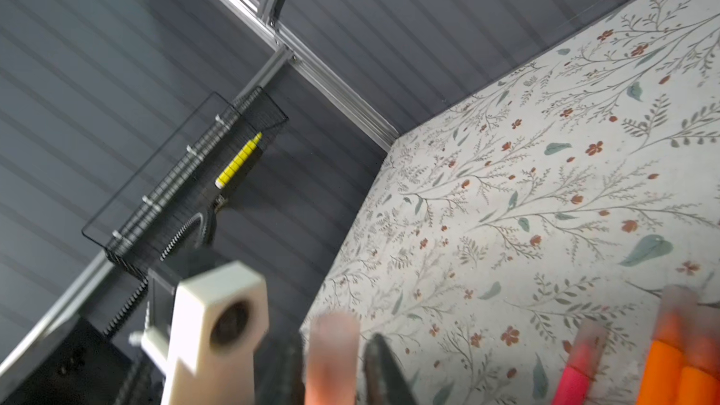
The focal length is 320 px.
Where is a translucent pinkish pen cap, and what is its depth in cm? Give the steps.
Location: (705, 346)
Endpoints: (701, 370), (714, 308)
Apparent size = sqrt((714 - 701)^2 + (370 - 308)^2) = 63 px
Actual size: about 3.5 cm
Depth = focal length * actual size / apparent size = 320 * 3.5 / 63 = 17.8 cm
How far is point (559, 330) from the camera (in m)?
0.26
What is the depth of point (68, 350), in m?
0.16
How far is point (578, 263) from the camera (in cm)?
27.3
